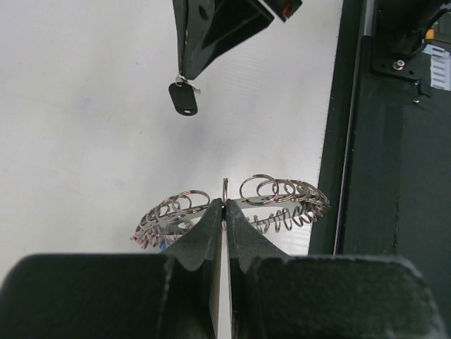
Query: For someone facing the camera, would it be right to tell them the small key at x=180, y=91 is on their left compared to the black strip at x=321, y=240?
Result: no
Query: In which direction, leftward or rightward from the camera, would a sideways sweep of the small key at x=180, y=91 bring it into contact with the black strip?
Result: rightward
